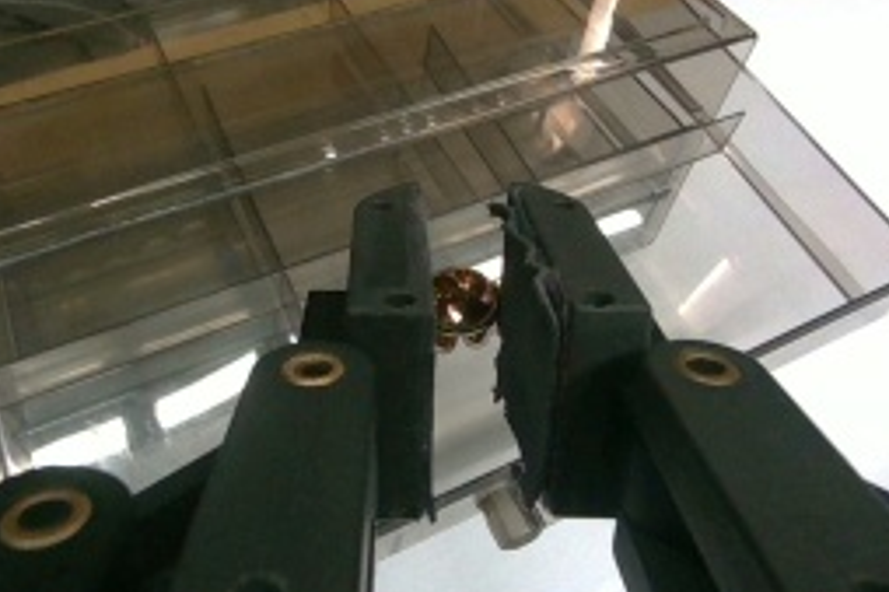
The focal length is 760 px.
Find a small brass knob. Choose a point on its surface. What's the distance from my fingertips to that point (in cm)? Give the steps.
Where the fingertips would meet: pixel (461, 268), depth ≈ 11.2 cm
Small brass knob: pixel (456, 299), depth ≈ 11.1 cm
Ahead = object depth - fingertip depth = 11.1 - 11.2 = -0.1 cm
Right of the fingertips ≈ -0.1 cm
Down from the fingertips ≈ 0.5 cm
Straight-line distance = √(ahead² + right² + down²) = √((-0.1)² + (-0.1)² + 0.5²) = 0.5 cm
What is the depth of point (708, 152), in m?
0.23
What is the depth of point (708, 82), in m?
0.22
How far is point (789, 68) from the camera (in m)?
0.37
